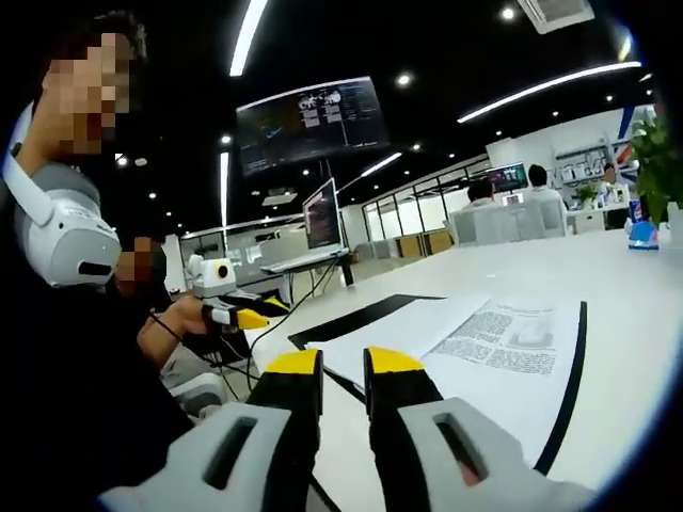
Q1. Assess if point column 457, row 211 is at a larger distance from the camera than the dark monitor near column 313, row 124.
A1. Yes.

Q2. Could you work out the distance between the dark monitor near column 313, row 124 and point column 529, row 246? Round it.
A2. Roughly 103cm.

Q3. Point column 408, row 405: less than 15cm from camera?
A3. Yes.

Q4. how far apart point column 317, row 306 and point column 457, row 211
Round it.
A4. Roughly 160cm.

Q5. Based on this photo, what's the distance between point column 355, row 371 and point column 501, row 133? Round it.
A5. Roughly 552cm.

Q6. How much distance separates the camera from point column 501, row 133? Round it.
A6. Roughly 352cm.

Q7. how far away is point column 304, row 318 from the camera in this shot
Round it.
A7. Roughly 58cm.

